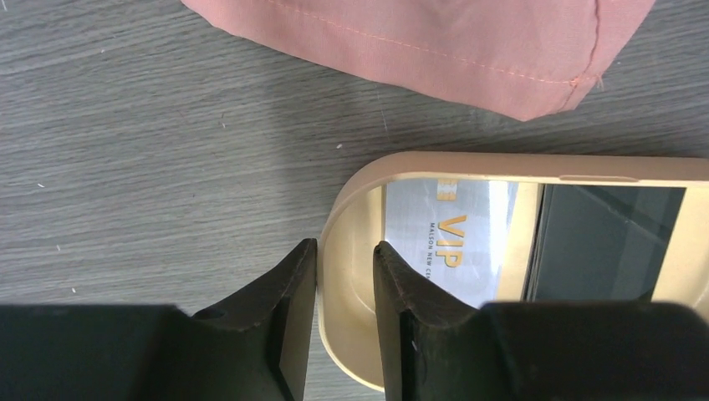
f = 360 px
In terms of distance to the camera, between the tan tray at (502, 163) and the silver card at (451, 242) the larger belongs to the silver card.
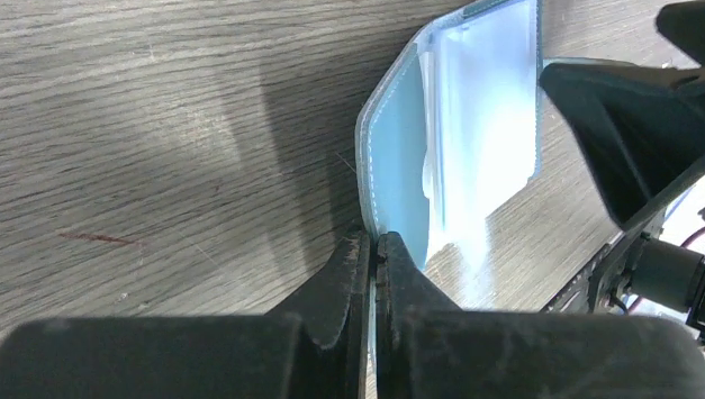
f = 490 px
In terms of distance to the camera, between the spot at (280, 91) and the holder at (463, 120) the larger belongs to the holder at (463, 120).
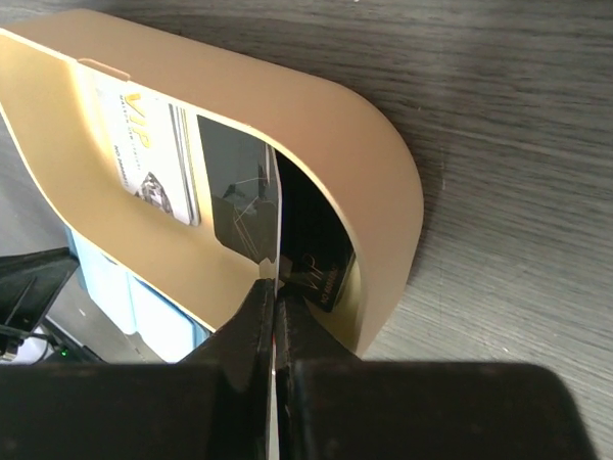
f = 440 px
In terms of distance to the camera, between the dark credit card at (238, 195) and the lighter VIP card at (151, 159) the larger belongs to the lighter VIP card.
